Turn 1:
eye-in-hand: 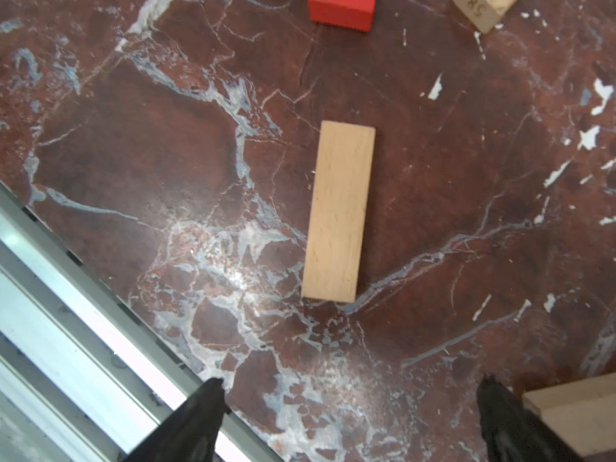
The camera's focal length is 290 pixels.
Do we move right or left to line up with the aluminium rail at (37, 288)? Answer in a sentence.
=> Relative to the gripper, the aluminium rail at (37, 288) is on the left.
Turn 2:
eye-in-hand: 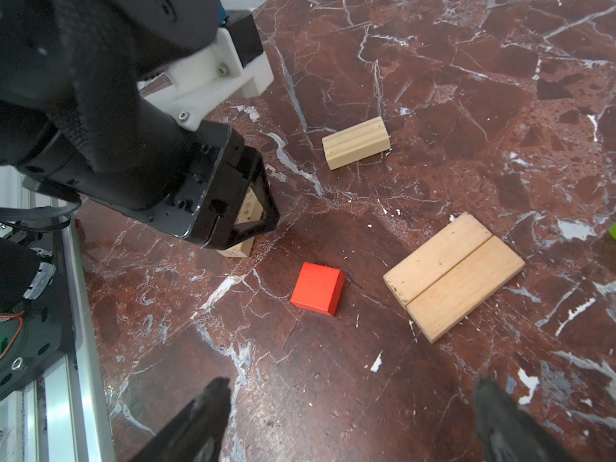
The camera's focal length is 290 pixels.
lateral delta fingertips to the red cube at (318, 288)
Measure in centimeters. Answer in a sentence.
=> Measured sideways from the fingers, the position of the red cube at (318, 288) is 1.9 centimeters to the left.
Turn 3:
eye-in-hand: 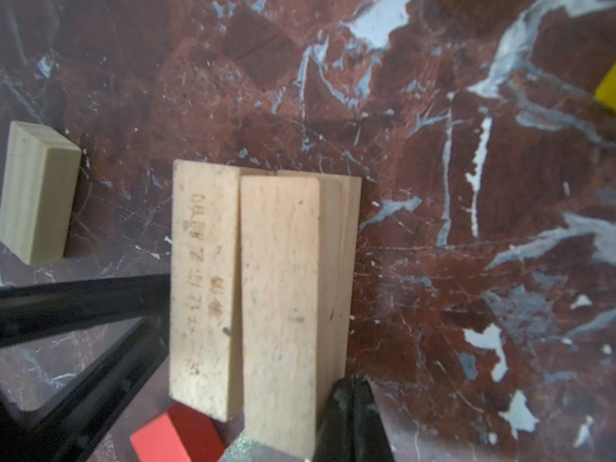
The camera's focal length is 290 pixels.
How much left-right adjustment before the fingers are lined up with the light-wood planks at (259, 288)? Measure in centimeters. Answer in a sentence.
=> The lateral shift required before the jaws line up with the light-wood planks at (259, 288) is 2.4 centimeters to the left.
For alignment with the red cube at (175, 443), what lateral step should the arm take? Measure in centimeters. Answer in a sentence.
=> Laterally, the red cube at (175, 443) lies away from the gripper tips by 7.1 centimeters to the left.
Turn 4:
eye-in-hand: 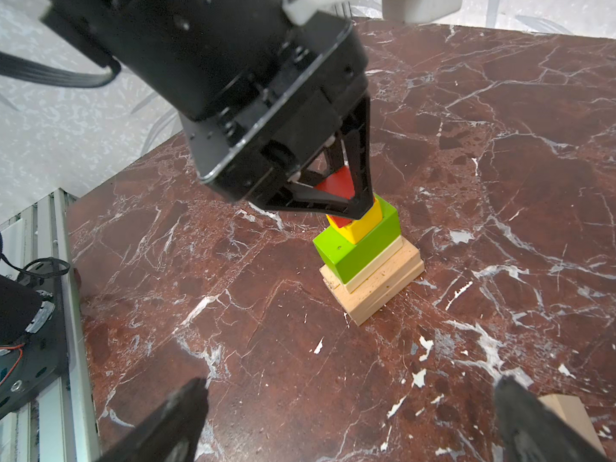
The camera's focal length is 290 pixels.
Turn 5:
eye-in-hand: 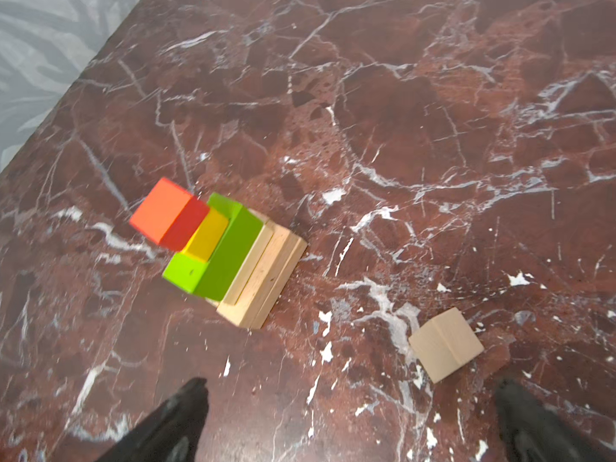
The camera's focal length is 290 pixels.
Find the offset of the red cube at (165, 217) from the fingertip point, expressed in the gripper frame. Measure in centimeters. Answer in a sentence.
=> To touch the red cube at (165, 217), the robot must shift its gripper 9.7 centimeters to the left, 2.1 centimeters up and 8.1 centimeters forward.
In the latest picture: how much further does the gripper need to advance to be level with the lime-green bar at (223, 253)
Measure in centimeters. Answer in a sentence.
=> Measured along the approach axis, the fingertips are short of the lime-green bar at (223, 253) by 10.1 centimeters.
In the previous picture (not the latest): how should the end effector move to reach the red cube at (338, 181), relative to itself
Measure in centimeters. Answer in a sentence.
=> My fingers reach the red cube at (338, 181) once I move 0.4 centimeters to the left, 2.9 centimeters up and 11.6 centimeters forward.
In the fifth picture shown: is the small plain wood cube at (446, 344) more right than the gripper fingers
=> yes
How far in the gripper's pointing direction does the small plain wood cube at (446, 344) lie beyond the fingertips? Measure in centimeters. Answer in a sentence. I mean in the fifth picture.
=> Along where the gripper points, the separation between its tips and the small plain wood cube at (446, 344) is 6.5 centimeters.
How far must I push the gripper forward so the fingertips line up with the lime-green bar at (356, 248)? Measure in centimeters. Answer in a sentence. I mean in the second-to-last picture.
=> For the fingertips to be even with the lime-green bar at (356, 248), the arm must advance 11.6 centimeters.
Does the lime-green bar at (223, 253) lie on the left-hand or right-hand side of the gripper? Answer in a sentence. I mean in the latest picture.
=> To line up with the lime-green bar at (223, 253), the gripper must shift left.
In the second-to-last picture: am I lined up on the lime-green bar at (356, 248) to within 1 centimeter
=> no
